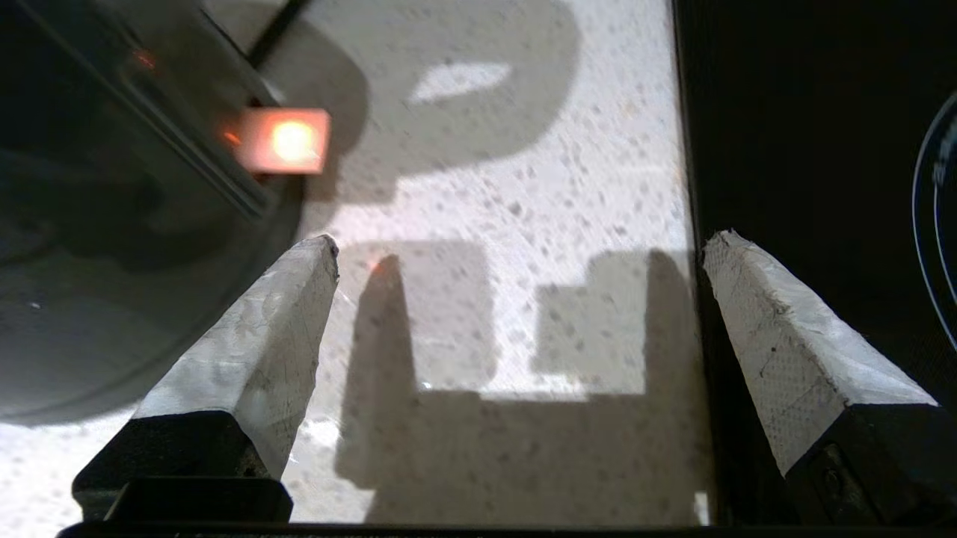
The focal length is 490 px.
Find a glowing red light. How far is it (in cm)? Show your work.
Pixel: (287, 141)
Edges: (238, 139), (328, 141)
Size in the image = √((328 − 238)² + (141 − 139)²) = 90 px
Real size ≈ 2.3 cm
Distance from the camera = focal length × real size / size in the image = 490 × 2.3 / 90 = 12.5 cm
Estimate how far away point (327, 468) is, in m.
0.130
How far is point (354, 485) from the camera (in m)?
0.128
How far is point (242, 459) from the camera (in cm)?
7.7
